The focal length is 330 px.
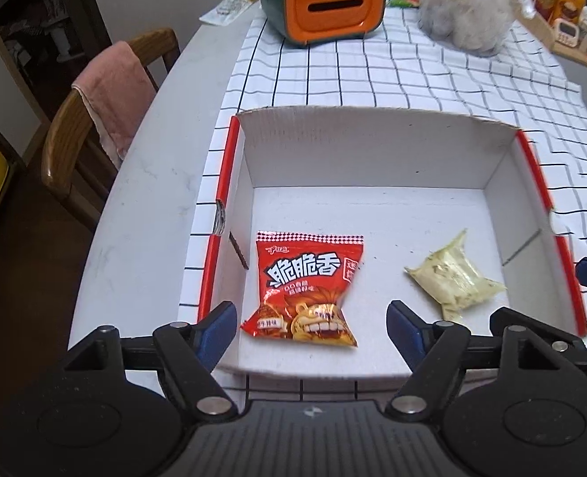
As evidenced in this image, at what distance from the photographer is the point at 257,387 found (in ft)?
0.898

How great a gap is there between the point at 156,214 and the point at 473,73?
1.807 ft

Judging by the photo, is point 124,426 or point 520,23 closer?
point 124,426

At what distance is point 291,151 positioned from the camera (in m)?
0.321

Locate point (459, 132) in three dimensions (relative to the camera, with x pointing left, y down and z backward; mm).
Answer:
(-160, -102, -282)

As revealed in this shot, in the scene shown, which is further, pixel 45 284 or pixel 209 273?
pixel 45 284

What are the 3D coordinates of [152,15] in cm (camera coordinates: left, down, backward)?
(46.5, -70.5, -82.0)

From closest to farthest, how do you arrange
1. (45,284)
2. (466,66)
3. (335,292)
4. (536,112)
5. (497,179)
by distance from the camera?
(335,292), (497,179), (536,112), (466,66), (45,284)

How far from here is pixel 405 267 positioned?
306mm

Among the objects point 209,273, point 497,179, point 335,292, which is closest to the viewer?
point 209,273

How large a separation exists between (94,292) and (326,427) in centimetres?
35.7

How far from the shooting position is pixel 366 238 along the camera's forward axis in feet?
1.100

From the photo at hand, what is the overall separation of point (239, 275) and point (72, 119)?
0.453 meters

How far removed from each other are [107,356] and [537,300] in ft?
1.034

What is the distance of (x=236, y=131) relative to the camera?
0.906ft

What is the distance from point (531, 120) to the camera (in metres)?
0.412

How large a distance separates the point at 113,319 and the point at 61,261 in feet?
4.050

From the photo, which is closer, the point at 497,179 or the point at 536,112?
the point at 497,179

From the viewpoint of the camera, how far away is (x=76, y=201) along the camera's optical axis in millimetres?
473

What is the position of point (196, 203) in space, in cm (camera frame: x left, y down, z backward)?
(11.1, -4.0, -36.7)

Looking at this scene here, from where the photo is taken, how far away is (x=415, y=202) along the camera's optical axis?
1.151 feet

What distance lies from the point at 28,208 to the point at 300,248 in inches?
69.63

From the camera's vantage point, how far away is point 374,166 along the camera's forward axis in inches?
13.19
